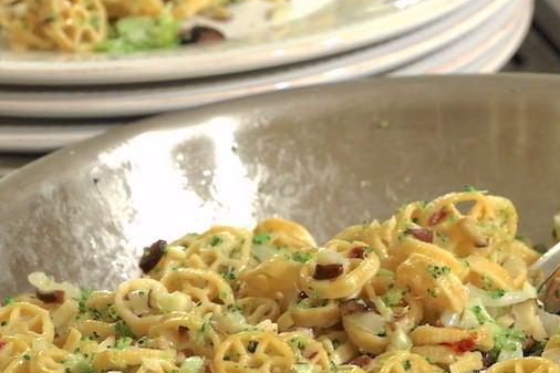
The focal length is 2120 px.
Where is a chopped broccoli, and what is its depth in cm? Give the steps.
Position in the image: (142, 34)
Endpoints: (96, 45), (180, 27)
Span in pixels = √((180 − 96)² + (45 − 27)²) = 86 px
True span ≈ 3.0 cm
Depth = focal length × true span / span in pixels = 2120 × 3.0 / 86 = 74.0 cm
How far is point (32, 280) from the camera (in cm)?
61.4
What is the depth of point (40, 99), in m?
0.67
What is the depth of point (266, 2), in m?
0.77
